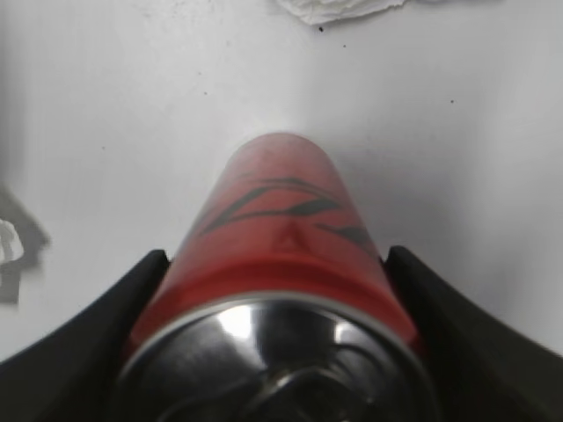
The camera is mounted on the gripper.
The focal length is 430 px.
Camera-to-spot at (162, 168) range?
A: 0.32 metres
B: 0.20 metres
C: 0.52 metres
B
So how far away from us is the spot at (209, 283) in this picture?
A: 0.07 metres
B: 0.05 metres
A
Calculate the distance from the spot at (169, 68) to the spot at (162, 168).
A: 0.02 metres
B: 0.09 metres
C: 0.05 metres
C
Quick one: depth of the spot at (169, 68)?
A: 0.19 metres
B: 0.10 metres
A
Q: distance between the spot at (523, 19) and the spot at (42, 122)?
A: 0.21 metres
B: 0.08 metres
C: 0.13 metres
A
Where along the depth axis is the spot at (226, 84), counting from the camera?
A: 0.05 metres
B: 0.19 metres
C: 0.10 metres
B
